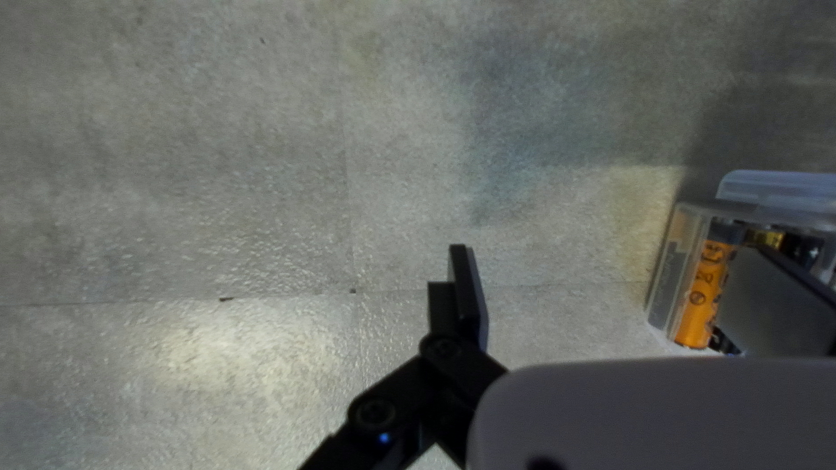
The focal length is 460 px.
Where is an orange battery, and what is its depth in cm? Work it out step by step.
Pixel: (718, 250)
Edges: (689, 347), (727, 225)
Apparent size = √((727 − 689)² + (347 − 225)²) = 128 px
Physical size ≈ 4.9 cm
Depth = focal length × physical size ÷ apparent size = 460 × 4.9 ÷ 128 = 17.6 cm
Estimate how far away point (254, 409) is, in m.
0.21
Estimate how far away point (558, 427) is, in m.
0.07
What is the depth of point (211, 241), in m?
0.18
